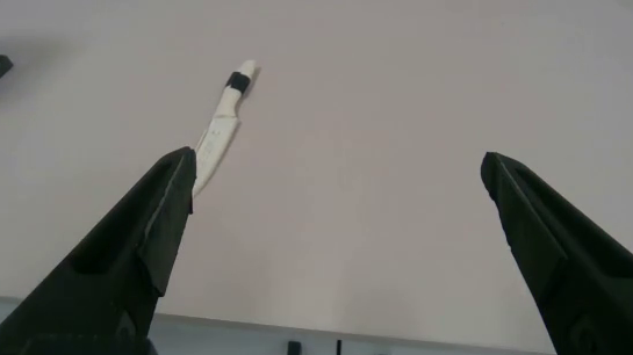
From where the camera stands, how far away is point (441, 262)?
0.975 feet

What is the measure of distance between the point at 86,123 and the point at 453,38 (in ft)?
1.483

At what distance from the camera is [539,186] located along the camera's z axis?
0.337 feet

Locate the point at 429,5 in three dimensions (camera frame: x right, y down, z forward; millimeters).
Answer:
(161, -246, 539)

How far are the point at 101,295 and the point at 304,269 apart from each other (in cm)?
23.7

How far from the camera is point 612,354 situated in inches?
2.82

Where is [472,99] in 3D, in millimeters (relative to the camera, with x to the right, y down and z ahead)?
(170, -86, 416)

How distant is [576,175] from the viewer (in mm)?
343

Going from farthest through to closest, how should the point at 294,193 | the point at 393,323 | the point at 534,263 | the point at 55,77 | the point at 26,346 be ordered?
the point at 55,77 > the point at 294,193 > the point at 393,323 > the point at 534,263 > the point at 26,346

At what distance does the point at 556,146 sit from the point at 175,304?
0.368m

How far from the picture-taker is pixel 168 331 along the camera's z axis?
28.9 centimetres

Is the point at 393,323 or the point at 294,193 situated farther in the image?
the point at 294,193

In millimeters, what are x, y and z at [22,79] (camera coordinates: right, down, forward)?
(-365, -122, 464)

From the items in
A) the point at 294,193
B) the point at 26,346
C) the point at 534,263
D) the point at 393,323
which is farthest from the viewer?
the point at 294,193

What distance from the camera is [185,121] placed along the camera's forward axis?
1.361ft

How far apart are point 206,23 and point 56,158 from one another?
0.930ft

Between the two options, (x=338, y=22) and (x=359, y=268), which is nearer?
(x=359, y=268)

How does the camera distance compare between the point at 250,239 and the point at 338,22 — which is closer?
the point at 250,239

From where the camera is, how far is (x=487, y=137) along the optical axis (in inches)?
14.96

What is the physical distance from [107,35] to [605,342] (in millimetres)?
618

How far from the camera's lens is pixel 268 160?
1.224 ft

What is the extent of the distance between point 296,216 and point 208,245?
7.7cm

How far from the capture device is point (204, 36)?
1.720ft
